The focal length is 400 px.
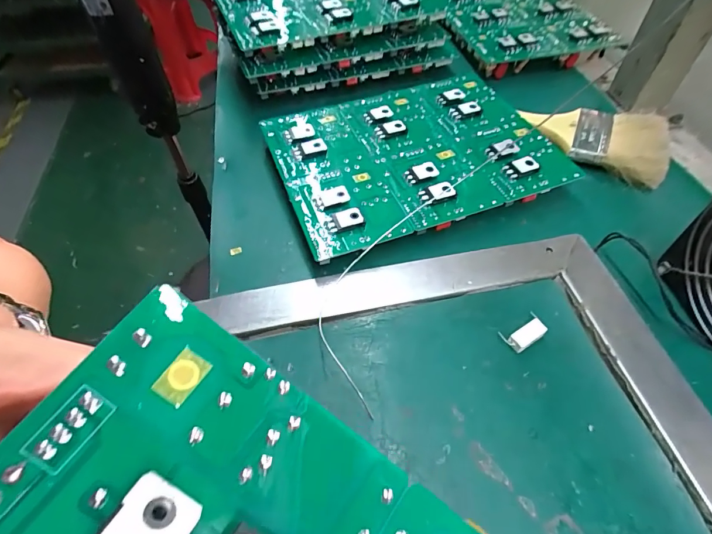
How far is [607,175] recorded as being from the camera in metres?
0.337

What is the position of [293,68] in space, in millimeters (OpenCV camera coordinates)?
(-60, -189, 379)

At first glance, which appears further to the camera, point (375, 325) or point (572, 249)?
point (572, 249)

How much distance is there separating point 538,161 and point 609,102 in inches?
6.92

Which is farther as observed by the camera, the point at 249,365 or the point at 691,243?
the point at 691,243

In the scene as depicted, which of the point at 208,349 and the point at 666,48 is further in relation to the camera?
the point at 666,48

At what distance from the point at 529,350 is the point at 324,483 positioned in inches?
7.33

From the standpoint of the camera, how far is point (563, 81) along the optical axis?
436mm

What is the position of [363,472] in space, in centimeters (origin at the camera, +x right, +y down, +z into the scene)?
(0.2, 5.3, 10.3)

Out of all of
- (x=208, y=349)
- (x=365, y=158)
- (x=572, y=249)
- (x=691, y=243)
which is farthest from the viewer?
(x=365, y=158)

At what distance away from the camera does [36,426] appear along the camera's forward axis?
0.084 meters

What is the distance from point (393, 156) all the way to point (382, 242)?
0.089 meters

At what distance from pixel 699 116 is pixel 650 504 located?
38.4 cm

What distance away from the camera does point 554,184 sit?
0.302 m

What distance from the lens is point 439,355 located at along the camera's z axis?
9.69 inches

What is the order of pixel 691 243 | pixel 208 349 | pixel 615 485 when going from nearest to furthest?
1. pixel 208 349
2. pixel 615 485
3. pixel 691 243

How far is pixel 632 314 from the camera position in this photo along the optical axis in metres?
0.253

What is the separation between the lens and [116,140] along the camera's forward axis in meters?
1.597

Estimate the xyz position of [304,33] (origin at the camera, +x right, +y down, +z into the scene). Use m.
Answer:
(-0.048, -0.217, 0.369)

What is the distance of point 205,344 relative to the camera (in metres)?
0.098

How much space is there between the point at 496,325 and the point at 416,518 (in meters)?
0.172

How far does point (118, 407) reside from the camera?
0.090m

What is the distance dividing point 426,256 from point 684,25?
303 millimetres
